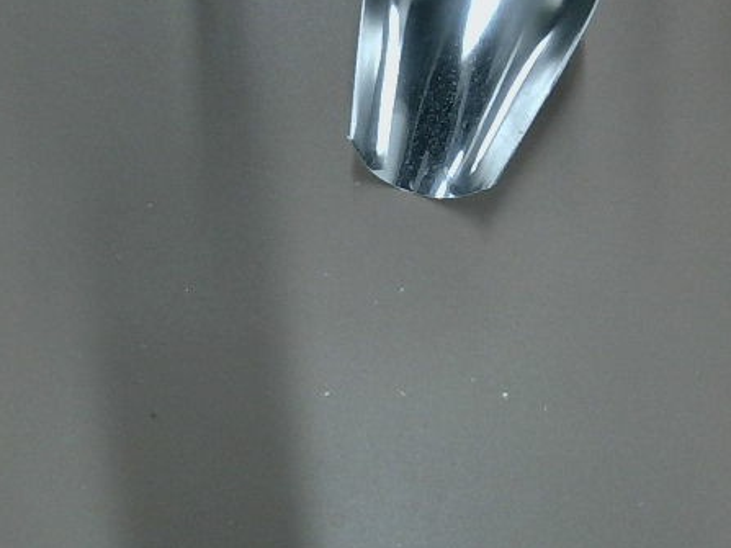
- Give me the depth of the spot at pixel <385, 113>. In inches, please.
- 13.0 inches
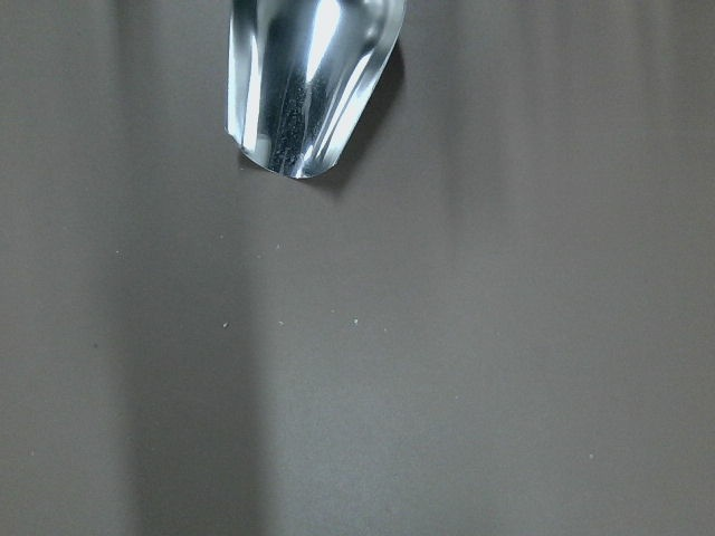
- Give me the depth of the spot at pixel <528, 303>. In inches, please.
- 13.0 inches
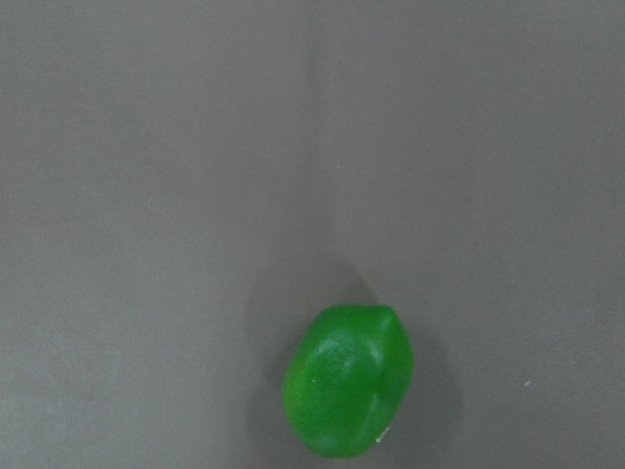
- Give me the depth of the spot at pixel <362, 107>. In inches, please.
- 7.8 inches
